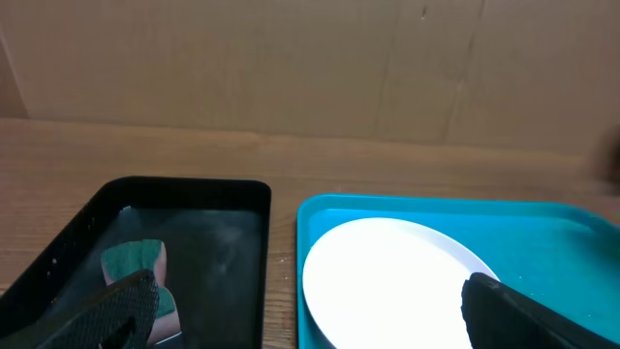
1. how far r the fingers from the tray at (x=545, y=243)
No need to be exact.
41 centimeters.
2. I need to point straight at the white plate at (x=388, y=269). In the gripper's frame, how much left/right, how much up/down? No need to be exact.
Right by 8 centimeters, then down by 16 centimeters.
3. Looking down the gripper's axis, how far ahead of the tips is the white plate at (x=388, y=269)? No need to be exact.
17 centimeters.
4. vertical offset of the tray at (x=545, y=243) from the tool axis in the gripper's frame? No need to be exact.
Down by 17 centimeters.
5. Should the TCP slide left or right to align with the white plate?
Right.
